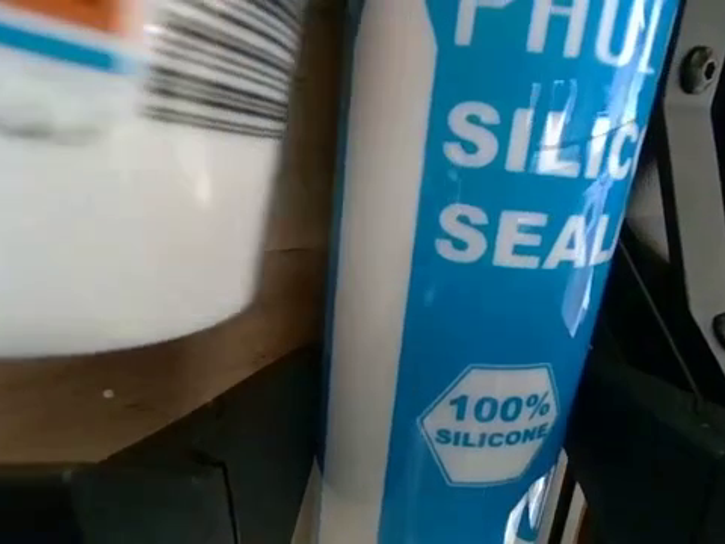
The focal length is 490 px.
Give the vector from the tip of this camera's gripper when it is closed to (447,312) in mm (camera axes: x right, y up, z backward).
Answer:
(-5, 14, 41)

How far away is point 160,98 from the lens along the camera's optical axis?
0.061 meters

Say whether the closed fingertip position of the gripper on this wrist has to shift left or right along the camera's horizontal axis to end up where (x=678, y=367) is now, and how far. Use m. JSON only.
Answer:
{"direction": "right", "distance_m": 0.049}

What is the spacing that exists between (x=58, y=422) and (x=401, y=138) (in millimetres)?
70

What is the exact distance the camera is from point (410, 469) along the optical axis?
75mm

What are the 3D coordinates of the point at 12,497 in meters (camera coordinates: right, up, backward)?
(-0.025, -0.016, -0.036)

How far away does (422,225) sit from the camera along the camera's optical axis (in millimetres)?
64

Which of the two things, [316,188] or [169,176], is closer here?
[169,176]

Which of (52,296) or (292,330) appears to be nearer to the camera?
(52,296)

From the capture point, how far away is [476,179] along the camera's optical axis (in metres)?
0.062

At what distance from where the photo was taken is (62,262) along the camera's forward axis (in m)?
0.063

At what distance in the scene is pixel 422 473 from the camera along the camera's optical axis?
7.5 centimetres

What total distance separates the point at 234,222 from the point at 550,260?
45mm

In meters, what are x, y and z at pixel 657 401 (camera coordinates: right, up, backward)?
(0.044, -0.019, -0.070)

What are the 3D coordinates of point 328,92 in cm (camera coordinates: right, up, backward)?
(-0.6, 3.1, -8.4)

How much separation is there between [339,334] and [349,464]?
2.1 cm

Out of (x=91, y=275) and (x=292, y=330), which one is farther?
(x=292, y=330)

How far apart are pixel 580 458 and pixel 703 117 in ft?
0.243

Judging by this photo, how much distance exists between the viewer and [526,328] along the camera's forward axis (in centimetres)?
6.8

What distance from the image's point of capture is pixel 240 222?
75 millimetres

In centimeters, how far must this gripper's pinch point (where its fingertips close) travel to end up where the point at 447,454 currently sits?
3.6

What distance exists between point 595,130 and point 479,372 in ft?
0.117

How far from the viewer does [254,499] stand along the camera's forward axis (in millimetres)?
67

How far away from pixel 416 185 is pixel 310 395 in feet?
0.150
